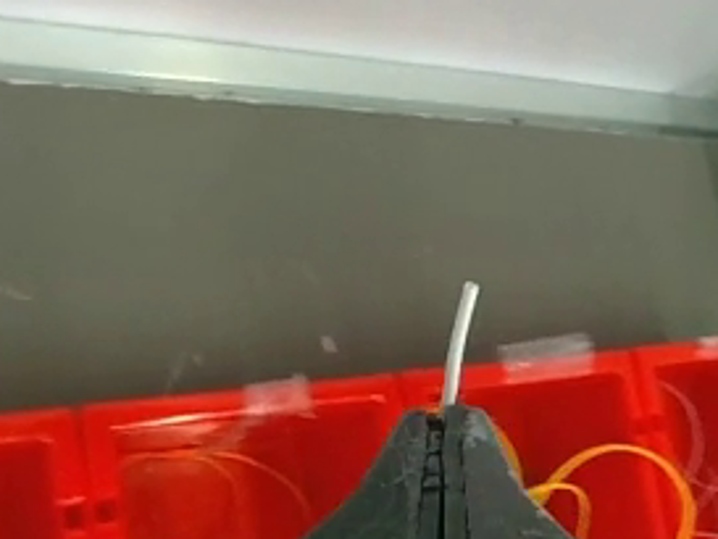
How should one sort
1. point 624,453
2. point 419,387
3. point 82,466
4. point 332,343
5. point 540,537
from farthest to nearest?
point 332,343
point 624,453
point 419,387
point 82,466
point 540,537

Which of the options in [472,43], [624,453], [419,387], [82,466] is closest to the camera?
[82,466]

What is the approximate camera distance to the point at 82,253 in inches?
17.12

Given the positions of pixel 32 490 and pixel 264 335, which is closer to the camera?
pixel 32 490

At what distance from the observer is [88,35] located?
0.466 m

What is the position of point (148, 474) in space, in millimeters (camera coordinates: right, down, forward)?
(-83, 82, 415)

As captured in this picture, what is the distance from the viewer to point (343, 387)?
380 mm

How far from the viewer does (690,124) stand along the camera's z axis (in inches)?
25.42

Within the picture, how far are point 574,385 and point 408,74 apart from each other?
19.4cm

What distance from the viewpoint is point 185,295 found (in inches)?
17.69

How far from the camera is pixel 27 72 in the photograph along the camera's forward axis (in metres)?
0.449

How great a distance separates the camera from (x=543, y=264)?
1.794ft

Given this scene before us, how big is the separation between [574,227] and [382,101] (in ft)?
0.421

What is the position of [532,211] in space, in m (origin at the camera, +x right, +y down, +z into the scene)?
(0.095, -0.031, 0.554)

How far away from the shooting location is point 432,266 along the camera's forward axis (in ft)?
1.684

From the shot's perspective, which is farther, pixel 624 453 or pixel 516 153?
pixel 516 153

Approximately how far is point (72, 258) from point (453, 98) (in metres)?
0.226

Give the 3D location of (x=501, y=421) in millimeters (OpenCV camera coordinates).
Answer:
(65, 70, 464)

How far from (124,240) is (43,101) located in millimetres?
68

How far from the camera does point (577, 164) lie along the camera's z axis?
580mm

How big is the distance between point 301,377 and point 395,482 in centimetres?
35.5

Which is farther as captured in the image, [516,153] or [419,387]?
[516,153]

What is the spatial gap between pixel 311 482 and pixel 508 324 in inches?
5.75
